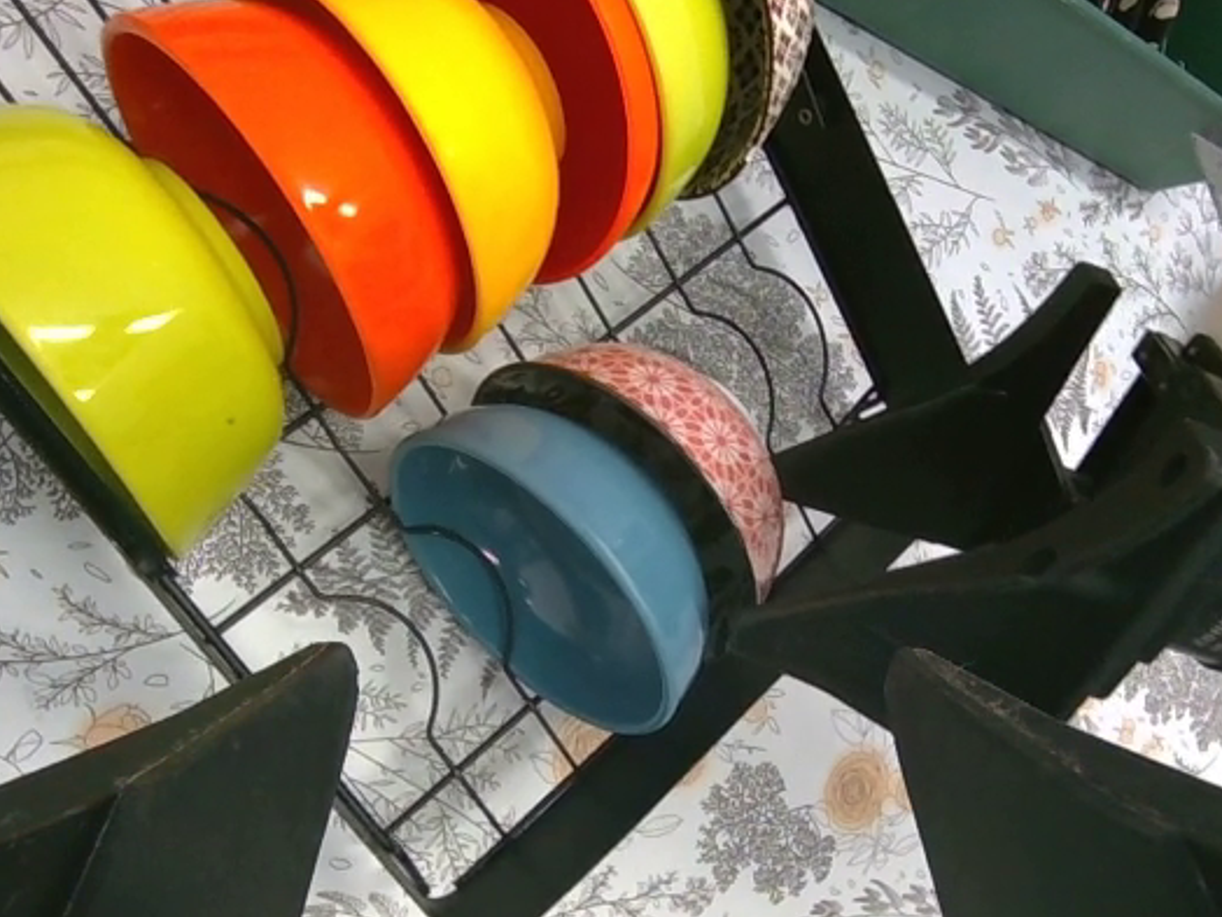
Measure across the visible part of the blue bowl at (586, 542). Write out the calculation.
True size ≈ 10.2 cm
Edges: (428, 430), (691, 678)
Apparent size = √((691 − 428)² + (678 − 430)²) = 361 px
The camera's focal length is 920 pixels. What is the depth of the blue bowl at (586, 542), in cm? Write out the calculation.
Depth = focal length × true size / apparent size = 920 × 10.2 / 361 = 26.0 cm
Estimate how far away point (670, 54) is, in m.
0.24
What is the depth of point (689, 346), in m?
0.38
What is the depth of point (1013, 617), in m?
0.21
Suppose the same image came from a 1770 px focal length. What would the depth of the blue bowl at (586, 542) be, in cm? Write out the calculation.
Depth = focal length × true size / apparent size = 1770 × 10.2 / 361 = 50.0 cm
